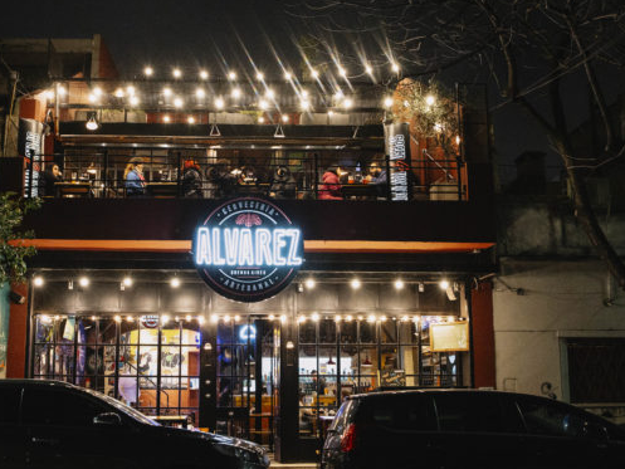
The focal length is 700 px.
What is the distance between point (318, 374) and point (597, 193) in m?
7.32

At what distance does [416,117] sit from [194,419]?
834 cm

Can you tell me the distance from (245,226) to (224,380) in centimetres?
356

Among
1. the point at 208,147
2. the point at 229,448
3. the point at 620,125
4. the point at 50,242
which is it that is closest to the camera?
the point at 229,448

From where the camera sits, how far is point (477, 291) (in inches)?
580

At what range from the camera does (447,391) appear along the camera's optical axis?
8.80 meters

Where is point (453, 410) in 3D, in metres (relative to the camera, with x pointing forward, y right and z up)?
(8.67, 1.74, -2.18)

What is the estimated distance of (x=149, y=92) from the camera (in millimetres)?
17253

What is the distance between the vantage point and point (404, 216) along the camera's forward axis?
14275mm

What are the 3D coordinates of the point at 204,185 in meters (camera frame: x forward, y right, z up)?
(15.98, -2.50, 1.13)

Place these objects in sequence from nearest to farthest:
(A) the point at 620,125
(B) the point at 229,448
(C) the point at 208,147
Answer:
(B) the point at 229,448, (C) the point at 208,147, (A) the point at 620,125

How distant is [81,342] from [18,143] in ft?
14.4

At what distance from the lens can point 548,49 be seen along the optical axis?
1191 centimetres

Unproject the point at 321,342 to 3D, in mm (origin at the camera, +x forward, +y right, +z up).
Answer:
(14638, 181, -2283)

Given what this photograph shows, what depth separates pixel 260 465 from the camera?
8.24m

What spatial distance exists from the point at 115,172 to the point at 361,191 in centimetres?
645

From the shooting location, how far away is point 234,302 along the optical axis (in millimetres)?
14420

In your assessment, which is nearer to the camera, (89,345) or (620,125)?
(89,345)

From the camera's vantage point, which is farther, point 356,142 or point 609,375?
point 356,142

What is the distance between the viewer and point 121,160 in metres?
17.5

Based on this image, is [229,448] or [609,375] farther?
[609,375]

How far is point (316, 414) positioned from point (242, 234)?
4129 millimetres

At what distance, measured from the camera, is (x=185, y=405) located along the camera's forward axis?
14.3 meters
